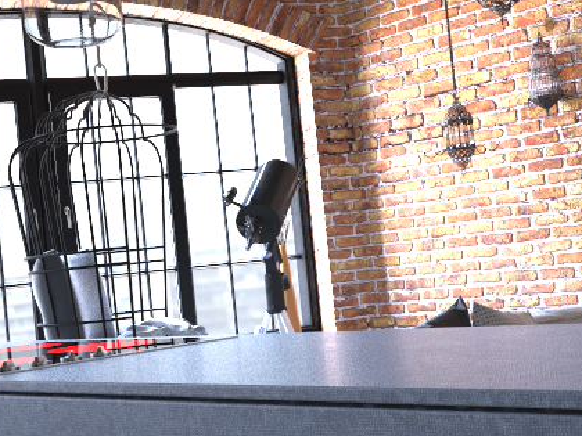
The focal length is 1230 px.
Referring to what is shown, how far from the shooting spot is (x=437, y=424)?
1239mm

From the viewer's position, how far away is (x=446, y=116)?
5958mm

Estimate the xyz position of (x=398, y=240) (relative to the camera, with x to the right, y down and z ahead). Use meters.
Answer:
(0.59, 0.12, 6.76)

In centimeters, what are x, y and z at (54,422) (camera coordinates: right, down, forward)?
(-35, 30, 186)

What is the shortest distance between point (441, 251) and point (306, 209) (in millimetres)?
934

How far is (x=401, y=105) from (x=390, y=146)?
9.5 inches

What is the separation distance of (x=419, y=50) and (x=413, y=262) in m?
1.15

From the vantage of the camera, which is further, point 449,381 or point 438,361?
point 438,361

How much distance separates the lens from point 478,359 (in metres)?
1.48

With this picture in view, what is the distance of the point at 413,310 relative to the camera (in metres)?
6.70

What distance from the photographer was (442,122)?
19.7 ft

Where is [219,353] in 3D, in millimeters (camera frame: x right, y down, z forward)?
(-116, 223, 2042)

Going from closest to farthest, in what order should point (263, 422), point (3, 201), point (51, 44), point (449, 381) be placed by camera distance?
point (449, 381)
point (263, 422)
point (51, 44)
point (3, 201)

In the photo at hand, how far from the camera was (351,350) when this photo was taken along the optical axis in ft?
5.92

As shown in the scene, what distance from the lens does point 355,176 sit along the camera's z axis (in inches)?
275

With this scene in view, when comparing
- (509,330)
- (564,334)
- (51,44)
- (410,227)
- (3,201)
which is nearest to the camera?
(564,334)

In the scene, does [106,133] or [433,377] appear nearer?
[433,377]

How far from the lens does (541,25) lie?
5.89 meters

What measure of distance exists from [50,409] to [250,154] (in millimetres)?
42831

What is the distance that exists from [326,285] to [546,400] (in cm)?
583

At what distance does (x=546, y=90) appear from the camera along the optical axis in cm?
573

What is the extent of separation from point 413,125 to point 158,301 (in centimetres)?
3808

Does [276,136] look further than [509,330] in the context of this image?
Yes
